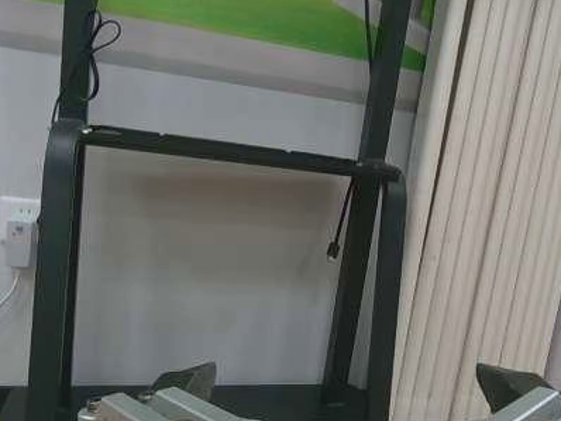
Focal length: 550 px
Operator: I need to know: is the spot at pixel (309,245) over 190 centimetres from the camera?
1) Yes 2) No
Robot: 2
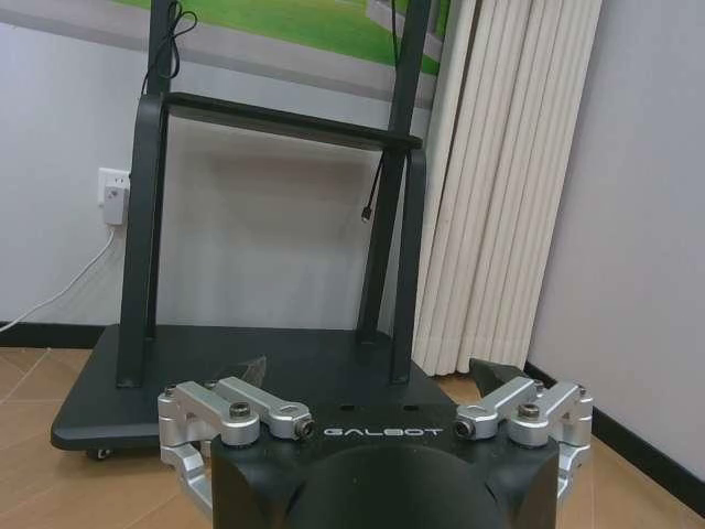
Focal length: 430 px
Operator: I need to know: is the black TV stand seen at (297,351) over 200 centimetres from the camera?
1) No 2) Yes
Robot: 1
